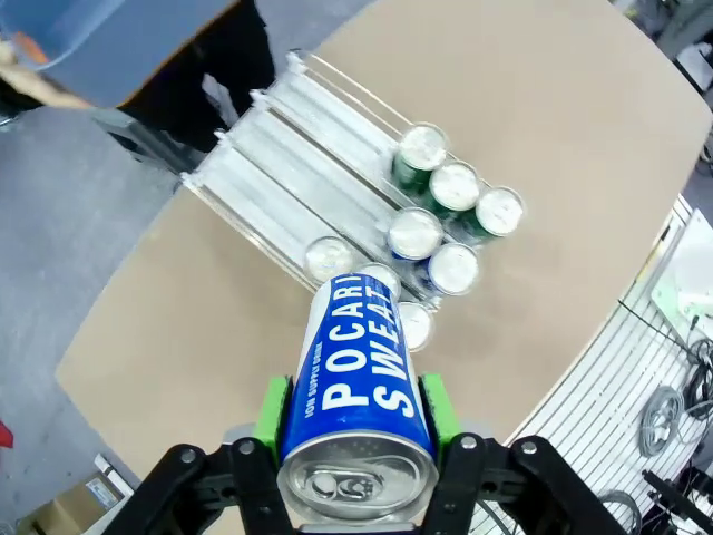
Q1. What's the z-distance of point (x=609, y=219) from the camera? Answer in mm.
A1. 520 millimetres.

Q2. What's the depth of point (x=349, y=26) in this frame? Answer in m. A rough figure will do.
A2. 0.54 metres.

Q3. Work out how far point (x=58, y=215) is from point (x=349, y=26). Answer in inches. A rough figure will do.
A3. 65 inches.

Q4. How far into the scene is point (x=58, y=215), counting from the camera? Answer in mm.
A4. 1467 millimetres.

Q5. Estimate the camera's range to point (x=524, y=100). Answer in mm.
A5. 530 millimetres.

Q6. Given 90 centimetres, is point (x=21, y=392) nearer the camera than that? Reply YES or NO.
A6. NO.

